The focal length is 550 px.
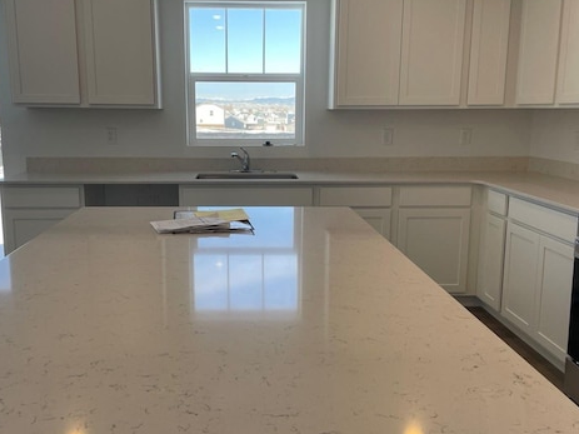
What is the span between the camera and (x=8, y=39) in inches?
144

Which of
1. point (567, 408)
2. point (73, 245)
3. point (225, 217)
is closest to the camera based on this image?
point (567, 408)

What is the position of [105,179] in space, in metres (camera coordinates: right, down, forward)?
(-1.22, -0.25, 3.64)

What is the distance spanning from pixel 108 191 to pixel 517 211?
2795 millimetres

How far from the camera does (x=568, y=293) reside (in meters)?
2.77

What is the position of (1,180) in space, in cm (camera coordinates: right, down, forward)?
(-186, -24, 352)

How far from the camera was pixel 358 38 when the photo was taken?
3837 mm

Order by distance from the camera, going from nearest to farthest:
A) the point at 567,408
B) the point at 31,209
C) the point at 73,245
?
the point at 567,408 < the point at 73,245 < the point at 31,209

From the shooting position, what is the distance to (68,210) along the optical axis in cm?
362

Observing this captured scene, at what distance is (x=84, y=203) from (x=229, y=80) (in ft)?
4.73

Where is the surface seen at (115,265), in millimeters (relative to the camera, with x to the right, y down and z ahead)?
(-495, 139, 1556)

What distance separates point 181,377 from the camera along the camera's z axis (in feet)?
2.93

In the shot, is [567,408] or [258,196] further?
[258,196]

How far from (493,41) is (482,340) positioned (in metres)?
3.34

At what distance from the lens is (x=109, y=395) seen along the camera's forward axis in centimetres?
83

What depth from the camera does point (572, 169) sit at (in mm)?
3833

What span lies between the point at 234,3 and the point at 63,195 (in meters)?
1.86

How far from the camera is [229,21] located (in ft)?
13.6

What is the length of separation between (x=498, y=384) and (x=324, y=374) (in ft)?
0.91

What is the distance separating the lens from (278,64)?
14.0 feet

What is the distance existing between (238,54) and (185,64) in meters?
0.41

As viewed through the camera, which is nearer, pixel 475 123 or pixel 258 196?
pixel 258 196

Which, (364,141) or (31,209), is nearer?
(31,209)
